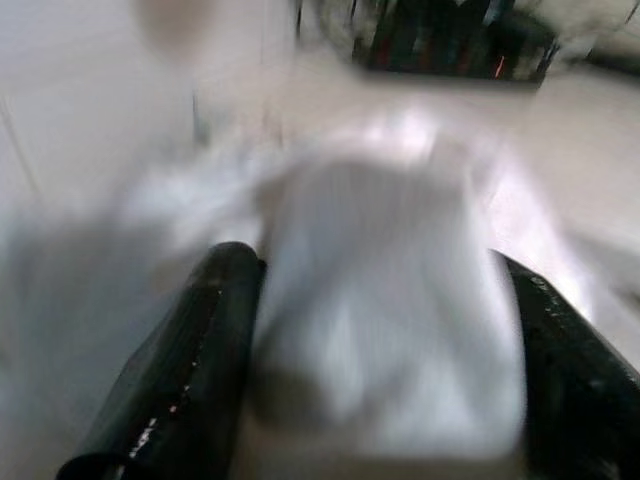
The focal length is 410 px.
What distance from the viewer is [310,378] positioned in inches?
2.66

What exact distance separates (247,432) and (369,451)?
0.021 meters

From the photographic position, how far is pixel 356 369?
2.63 inches

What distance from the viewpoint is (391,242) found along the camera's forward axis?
0.248ft

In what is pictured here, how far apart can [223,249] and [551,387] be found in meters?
0.064

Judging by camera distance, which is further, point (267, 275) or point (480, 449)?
point (267, 275)

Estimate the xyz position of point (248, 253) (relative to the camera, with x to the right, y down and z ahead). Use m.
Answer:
(-0.015, 0.003, 0.084)

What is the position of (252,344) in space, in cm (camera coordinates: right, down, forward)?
(-1.2, 1.9, 7.2)

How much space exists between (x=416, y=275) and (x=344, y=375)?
0.021m

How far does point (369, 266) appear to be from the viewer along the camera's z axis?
7.4 cm

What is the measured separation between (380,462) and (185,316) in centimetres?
3.8

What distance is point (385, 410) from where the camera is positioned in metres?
0.063

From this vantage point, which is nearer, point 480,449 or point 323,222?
point 480,449

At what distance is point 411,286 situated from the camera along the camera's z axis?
7.1 centimetres

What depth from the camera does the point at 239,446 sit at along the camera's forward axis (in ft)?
0.222

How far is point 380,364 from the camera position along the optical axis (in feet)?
0.221

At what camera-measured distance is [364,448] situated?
6.2 centimetres

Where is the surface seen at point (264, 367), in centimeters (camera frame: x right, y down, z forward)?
(-1.0, 2.3, 7.1)

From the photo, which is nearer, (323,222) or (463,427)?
(463,427)

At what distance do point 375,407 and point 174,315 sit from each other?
0.117 feet
